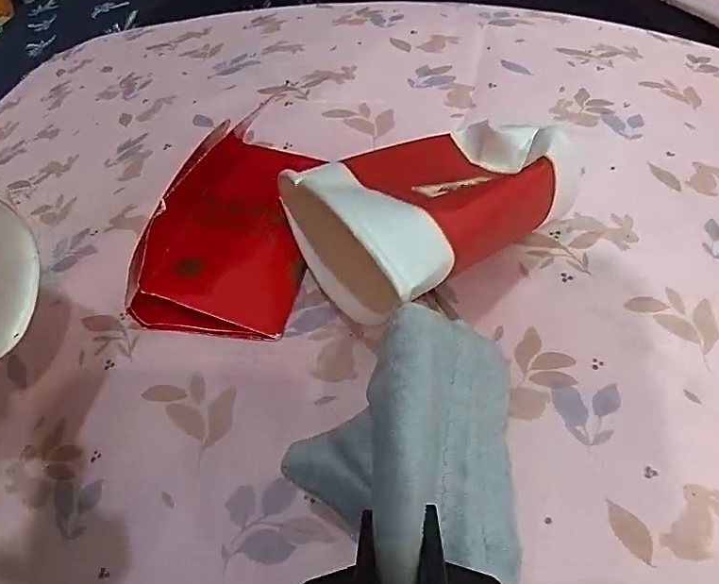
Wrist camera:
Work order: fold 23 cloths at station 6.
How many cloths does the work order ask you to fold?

23 cloths

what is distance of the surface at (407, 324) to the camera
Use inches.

5.7

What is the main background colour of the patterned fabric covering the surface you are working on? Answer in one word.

Pink

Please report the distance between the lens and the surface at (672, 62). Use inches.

11.2

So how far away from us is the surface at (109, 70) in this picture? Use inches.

15.0

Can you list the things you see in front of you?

Crumpled packaging, a cloth, a patterned tablecloth

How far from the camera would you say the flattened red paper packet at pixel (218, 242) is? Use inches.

8.1

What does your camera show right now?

Your gripper is at a folded cloth on a leaf-patterned surface, with crumpled packaging lying just beyond it.

